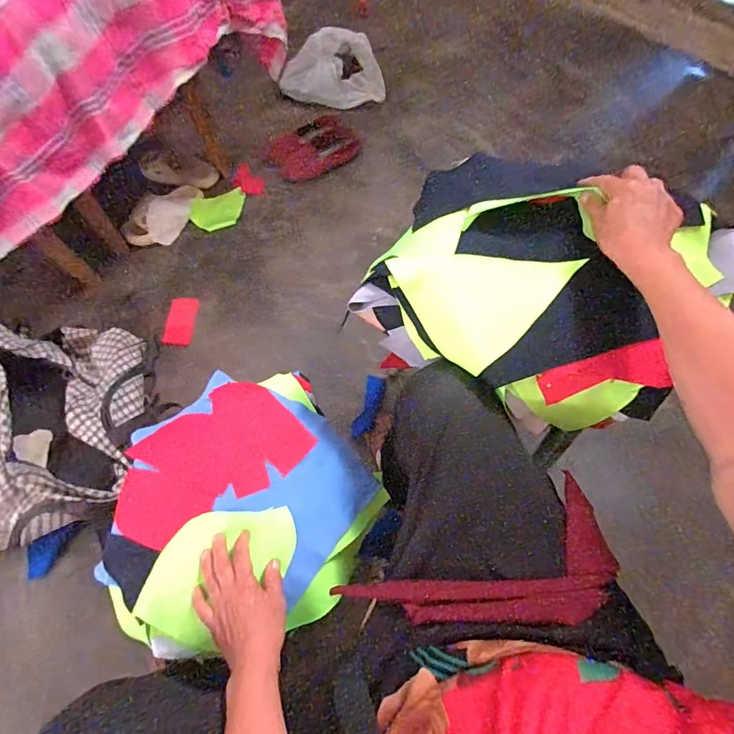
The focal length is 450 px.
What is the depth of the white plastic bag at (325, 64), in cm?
138.5
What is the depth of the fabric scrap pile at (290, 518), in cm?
60.3
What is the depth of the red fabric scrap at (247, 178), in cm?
128.2
